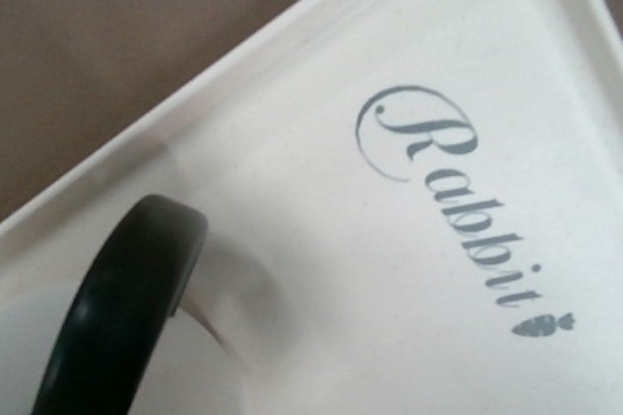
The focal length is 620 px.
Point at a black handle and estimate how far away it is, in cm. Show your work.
Position in the image: (133, 287)
Edges: (75, 299), (159, 337)
Span in the image = sqrt((159 - 75)**2 + (337 - 299)**2) = 92 px
Actual span ~ 1.5 cm
Distance = focal length * actual span / span in the image = 620 * 1.5 / 92 = 10.1 cm
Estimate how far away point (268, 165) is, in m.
0.168
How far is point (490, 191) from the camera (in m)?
0.167
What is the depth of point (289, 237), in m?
0.175
